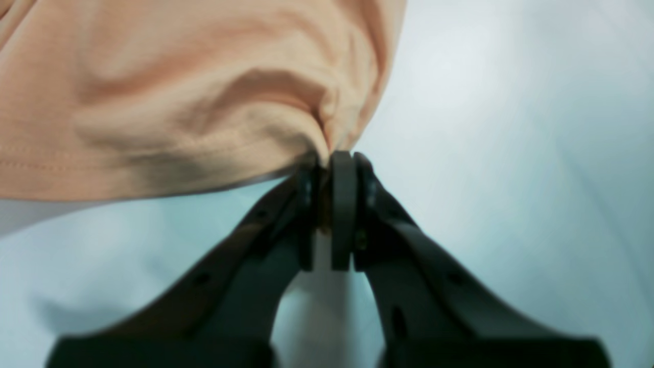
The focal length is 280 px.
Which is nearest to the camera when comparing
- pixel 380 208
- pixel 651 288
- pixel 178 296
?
pixel 178 296

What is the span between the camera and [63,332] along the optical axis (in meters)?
0.111

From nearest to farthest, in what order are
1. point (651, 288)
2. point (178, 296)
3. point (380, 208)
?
point (178, 296) < point (380, 208) < point (651, 288)

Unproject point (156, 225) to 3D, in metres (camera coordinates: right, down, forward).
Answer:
(-0.072, 0.016, 0.113)

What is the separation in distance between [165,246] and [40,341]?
0.064 m

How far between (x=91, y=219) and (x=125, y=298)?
0.035 m

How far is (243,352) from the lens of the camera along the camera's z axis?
0.040 meters

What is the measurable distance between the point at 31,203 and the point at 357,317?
145 millimetres

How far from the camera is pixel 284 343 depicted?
117 millimetres

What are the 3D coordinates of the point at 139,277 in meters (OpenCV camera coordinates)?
(-0.079, 0.037, 0.112)

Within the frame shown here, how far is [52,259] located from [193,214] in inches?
2.42

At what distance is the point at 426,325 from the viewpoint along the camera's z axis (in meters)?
0.061

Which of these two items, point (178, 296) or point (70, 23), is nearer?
point (178, 296)

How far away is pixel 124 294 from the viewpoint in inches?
4.40

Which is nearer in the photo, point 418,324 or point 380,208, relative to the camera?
point 418,324

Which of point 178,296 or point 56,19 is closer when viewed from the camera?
point 178,296

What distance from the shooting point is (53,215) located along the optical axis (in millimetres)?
113

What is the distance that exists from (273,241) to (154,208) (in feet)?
0.217

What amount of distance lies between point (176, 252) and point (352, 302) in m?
0.075

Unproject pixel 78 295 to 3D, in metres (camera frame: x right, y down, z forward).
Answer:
(-0.103, 0.044, 0.111)

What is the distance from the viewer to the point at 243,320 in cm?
6.6

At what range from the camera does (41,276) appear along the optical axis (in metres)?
0.111

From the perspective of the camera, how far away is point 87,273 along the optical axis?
0.112m
